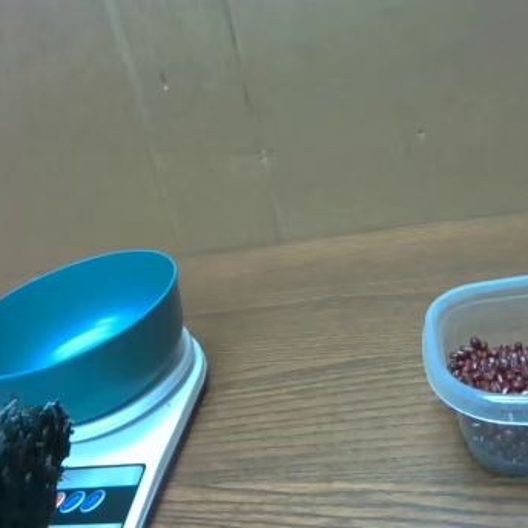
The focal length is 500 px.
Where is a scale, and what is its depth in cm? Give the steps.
Position in the image: (126, 442)
Opposite edges: (96, 418), (175, 453)
Span in pixels = sqrt((175 - 96)^2 + (453 - 418)^2) = 86 px
True span: about 6.0 cm
Depth = focal length * true span / span in pixels = 500 * 6.0 / 86 = 34.9 cm
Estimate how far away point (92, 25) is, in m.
0.573
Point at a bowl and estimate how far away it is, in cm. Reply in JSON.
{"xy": [82, 364], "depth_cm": 30.9}
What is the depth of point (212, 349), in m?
0.467
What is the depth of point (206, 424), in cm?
37.6
